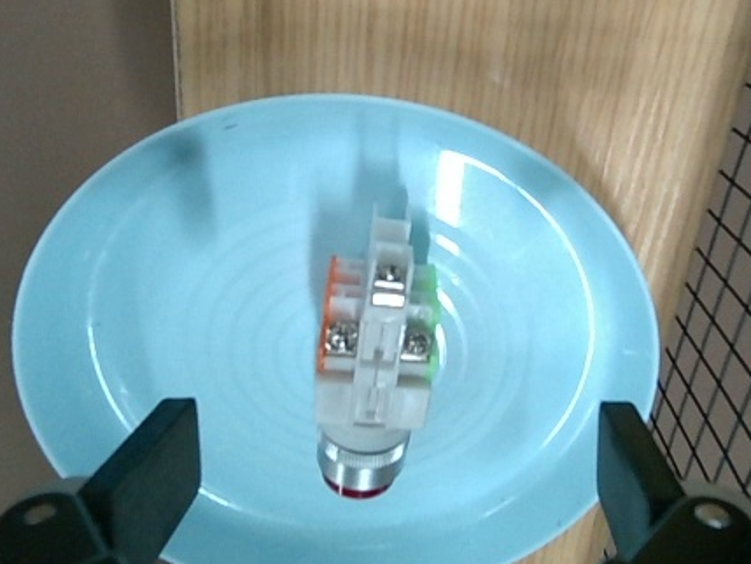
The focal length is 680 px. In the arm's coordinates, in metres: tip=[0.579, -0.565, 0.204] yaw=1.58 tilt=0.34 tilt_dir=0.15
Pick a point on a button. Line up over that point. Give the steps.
Button: pixel (377, 349)
Spot straight below the gripper: (399, 400)
Gap right in the picture ~ -0.005 m
Gap up in the picture ~ 0.016 m
Picture right, in the arm's axes = (cos(yaw), sin(yaw)) = (cos(1.58), sin(1.58)) = (-0.009, 1.000)
Picture up, in the arm's axes = (-sin(yaw), cos(yaw)) = (-1.000, -0.009)
Move = gap right * picture right + gap up * picture up = -0.005 * (-0.009, 1.000) + 0.016 * (-1.000, -0.009) = (-0.016, -0.005) m
Target = tip + move = (0.579, -0.565) + (-0.016, -0.005) = (0.563, -0.570) m
Length of the move = sqrt((-0.016)**2 + (-0.005)**2) = 0.017 m
Lined up before the move (within 0.02 m)? 0.017 < 0.02, so yes
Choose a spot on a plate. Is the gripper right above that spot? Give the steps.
Plate: pixel (139, 281)
Spot straight below the gripper: (399, 400)
Gap right in the picture ~ -0.075 m
Gap up in the picture ~ 0.019 m
Picture right, in the arm's axes = (cos(yaw), sin(yaw)) = (cos(1.58), sin(1.58)) = (-0.009, 1.000)
Picture up, in the arm's axes = (-sin(yaw), cos(yaw)) = (-1.000, -0.009)
Move = gap right * picture right + gap up * picture up = -0.075 * (-0.009, 1.000) + 0.019 * (-1.000, -0.009) = (-0.018, -0.075) m
Target = tip + move = (0.579, -0.565) + (-0.018, -0.075) = (0.561, -0.640) m
Length of the move = sqrt((-0.018)**2 + (-0.075)**2) = 0.077 m
Lined up (within 0.02 m)? 0.077 >= 0.02, so no
